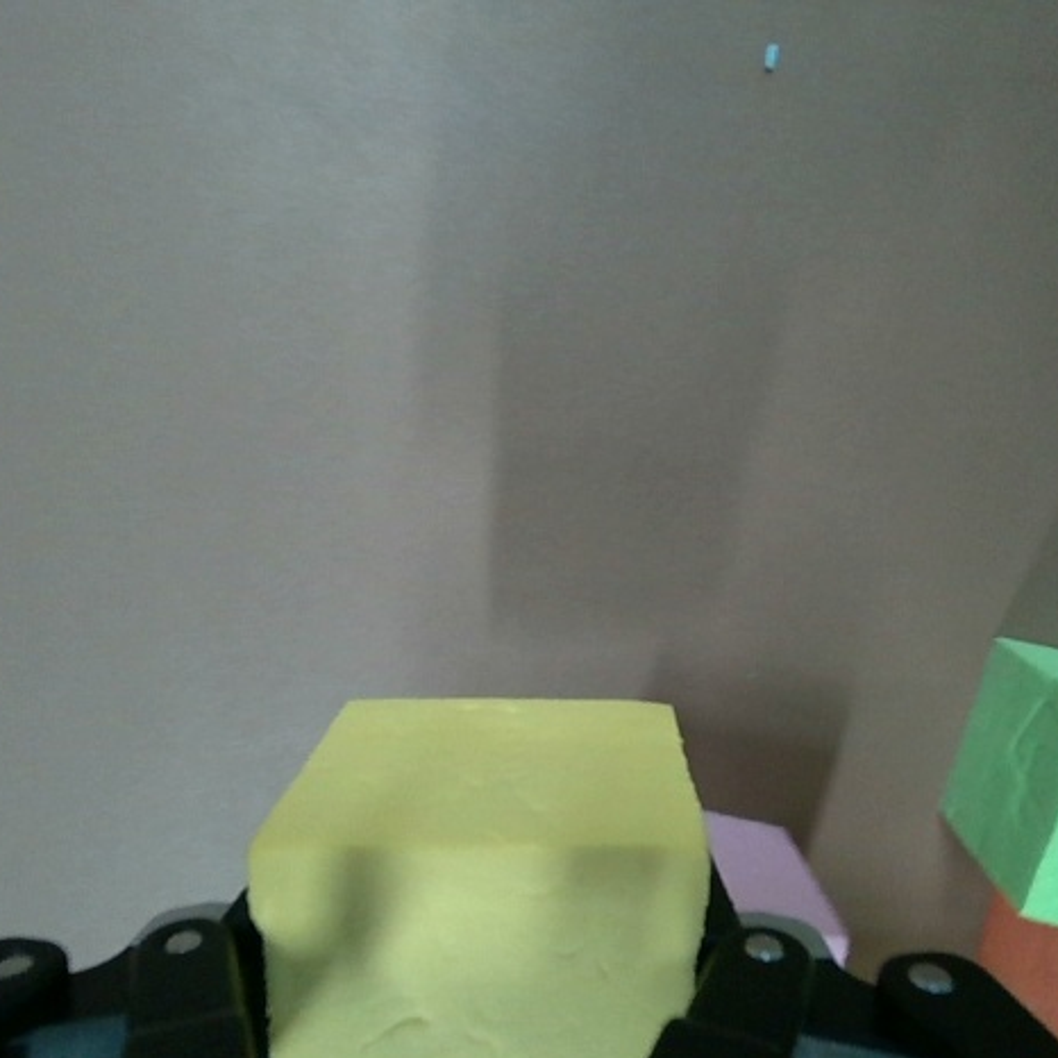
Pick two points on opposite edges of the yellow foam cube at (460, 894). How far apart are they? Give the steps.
Actual span ≈ 5.9 cm
Edges: (250, 894), (704, 894)
Span in pixels = 704 - 250 = 454 px
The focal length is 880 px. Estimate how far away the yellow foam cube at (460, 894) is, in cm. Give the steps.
Distance from the camera = focal length · actual span / span in pixels = 880 · 5.9 / 454 = 11.4 cm
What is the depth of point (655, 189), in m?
0.239
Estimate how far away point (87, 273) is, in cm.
23.5
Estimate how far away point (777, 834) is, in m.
0.272
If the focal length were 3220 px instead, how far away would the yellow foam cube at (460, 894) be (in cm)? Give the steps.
Distance from the camera = focal length · actual span / span in pixels = 3220 · 5.9 / 454 = 41.8 cm
